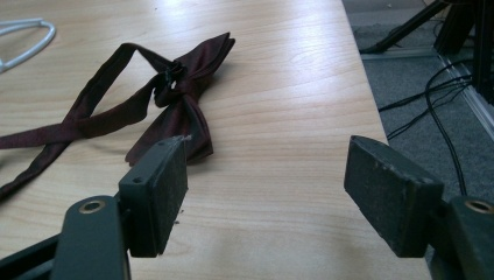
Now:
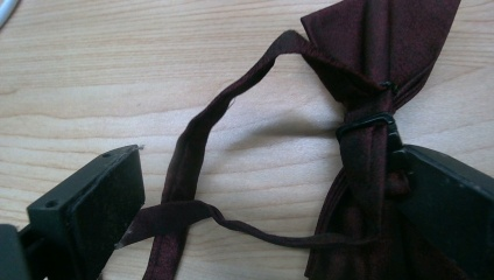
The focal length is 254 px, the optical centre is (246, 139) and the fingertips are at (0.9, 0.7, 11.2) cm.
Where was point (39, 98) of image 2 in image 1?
[15, 95]
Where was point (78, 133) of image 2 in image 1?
[27, 109]
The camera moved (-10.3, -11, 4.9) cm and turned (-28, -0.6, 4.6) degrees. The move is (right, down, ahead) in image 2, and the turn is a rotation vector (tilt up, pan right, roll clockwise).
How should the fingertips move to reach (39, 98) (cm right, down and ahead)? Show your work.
Same point in image 1: (15, 95)
Lens distortion: small
With the camera's turn undone = (15, 95) rotated by (28, 0.6, -4.6) degrees = (-39, -31)
Parallax in y = -31 - 98 = -129 px
Pixels from centre = -31 - 139 = -170 px
Depth = (focal length * move down - pixels from centre * move ahead) / parallax = (254 * (-11) - (-170) * 4.9) / (-129) = (-2794 - (-833)) / (-129) = -1961 / (-129) = 15.2 cm
Right of the camera ~ -12.6 cm
Down from the camera ~ -2.5 cm
From the fingertips = (right, down, depth) - fingertips = (-12.6, -2.5, 15.2) - (0.9, 0.7, 11.2) = (-13.5, -3.2, 4.0) cm
Between the fingers? no
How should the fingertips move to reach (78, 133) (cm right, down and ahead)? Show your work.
Same point in image 1: (27, 109)
Lens distortion: small
With the camera's turn undone = (27, 109) rotated by (28, 0.6, -4.6) degrees = (-15, -13)
Parallax in y = -13 - 133 = -146 px
Pixels from centre = -13 - 139 = -152 px
Depth = (focal length * move down - pixels from centre * move ahead) / parallax = (254 * (-11) - (-152) * 4.9) / (-146) = (-2794 - (-744.8)) / (-146) = -2049.2 / (-146) = 14.0 cm
Right of the camera = (x - centre x) * depth / focal length = (78 - 246) * 14.0 / 254 = -9.3 cm
Down from the camera = (y - centre y) * depth / focal length = (133 - 139) * 14.0 / 254 = -0.3 cm
From the fingertips = (right, down, depth) - fingertips = (-9.3, -0.3, 14.0) - (0.9, 0.7, 11.2) = (-10.2, -1.0, 2.8) cm
Between the fingers? no
